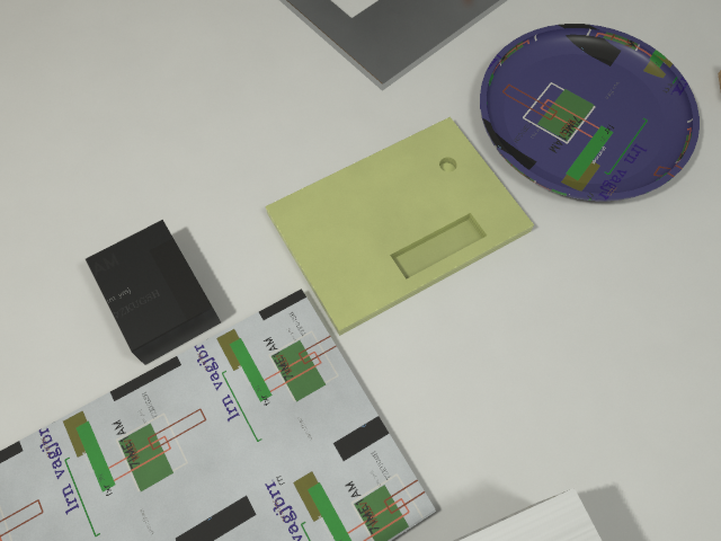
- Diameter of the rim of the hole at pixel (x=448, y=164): 13 mm
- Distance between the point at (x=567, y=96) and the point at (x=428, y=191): 143 mm
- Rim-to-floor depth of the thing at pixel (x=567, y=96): 12 mm
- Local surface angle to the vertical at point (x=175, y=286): 90°
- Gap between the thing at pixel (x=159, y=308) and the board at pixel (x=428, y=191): 63 mm
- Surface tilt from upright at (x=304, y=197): 90°
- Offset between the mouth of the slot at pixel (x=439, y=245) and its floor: 10 mm
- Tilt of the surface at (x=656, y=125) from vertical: 90°
